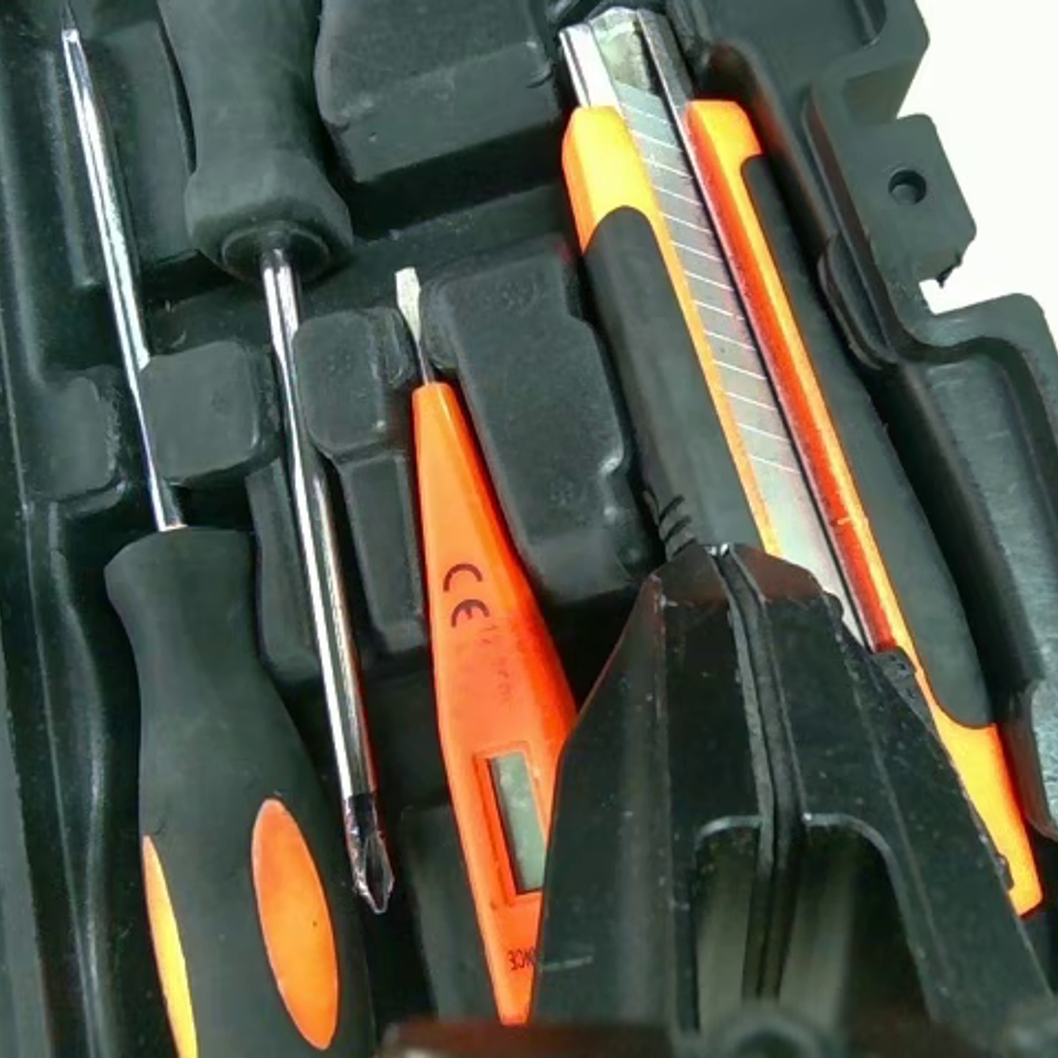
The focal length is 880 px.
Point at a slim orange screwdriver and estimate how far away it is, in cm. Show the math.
Location: (501, 684)
Edge pixels: (432, 649), (549, 636)
Size in the image = √((549 − 432)² + (649 − 636)²) = 118 px
True size ≈ 1.5 cm
Distance = focal length × true size ÷ size in the image = 880 × 1.5 ÷ 118 = 11.2 cm
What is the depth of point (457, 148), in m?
0.132
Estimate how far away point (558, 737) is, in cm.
10.9
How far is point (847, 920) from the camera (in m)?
0.060
